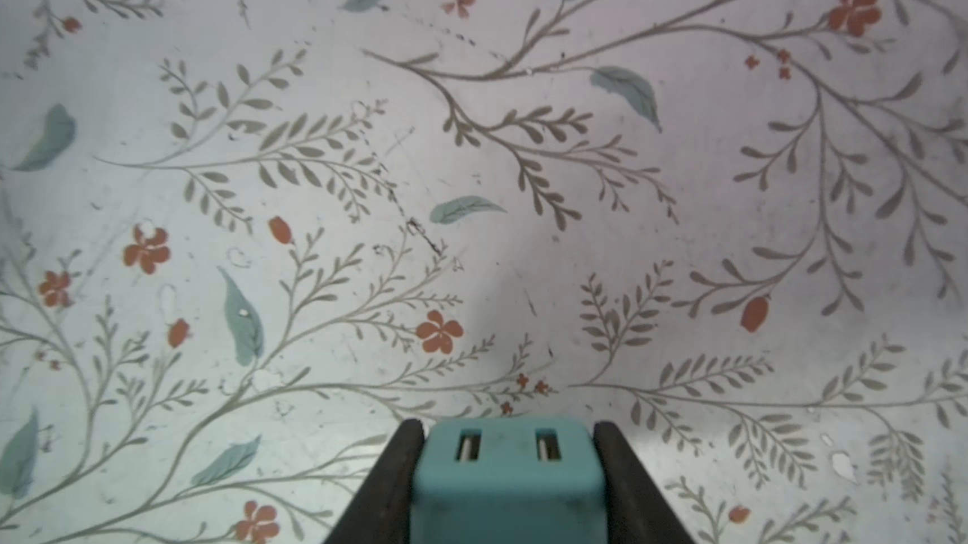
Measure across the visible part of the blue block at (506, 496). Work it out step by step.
True size ≈ 3.8 cm
Edge pixels: (412, 496), (605, 496)
Apparent size = 605 - 412 = 193 px
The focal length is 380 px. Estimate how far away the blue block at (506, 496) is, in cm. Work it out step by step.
Distance = focal length · true size / apparent size = 380 · 3.8 / 193 = 7.5 cm
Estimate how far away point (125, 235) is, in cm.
13.1
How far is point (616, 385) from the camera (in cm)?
12.4
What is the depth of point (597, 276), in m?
0.124
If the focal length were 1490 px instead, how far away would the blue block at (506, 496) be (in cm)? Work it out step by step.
Distance = focal length · true size / apparent size = 1490 · 3.8 / 193 = 29.3 cm
